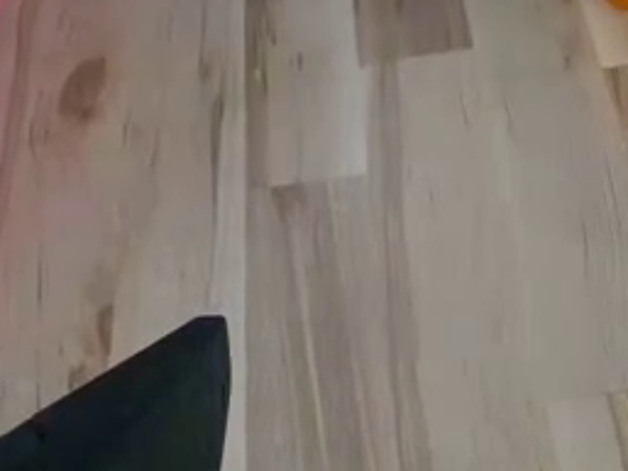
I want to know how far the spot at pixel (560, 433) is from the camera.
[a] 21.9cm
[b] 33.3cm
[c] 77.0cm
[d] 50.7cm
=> a
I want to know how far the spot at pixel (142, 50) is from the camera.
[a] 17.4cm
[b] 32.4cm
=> b
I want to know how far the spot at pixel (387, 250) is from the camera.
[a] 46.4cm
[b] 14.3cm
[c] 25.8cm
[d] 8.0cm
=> c
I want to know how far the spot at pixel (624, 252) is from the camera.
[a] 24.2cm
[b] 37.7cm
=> a
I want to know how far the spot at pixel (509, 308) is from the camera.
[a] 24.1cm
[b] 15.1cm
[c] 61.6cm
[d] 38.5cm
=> a
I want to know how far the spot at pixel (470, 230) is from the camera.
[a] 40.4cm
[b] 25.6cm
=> b
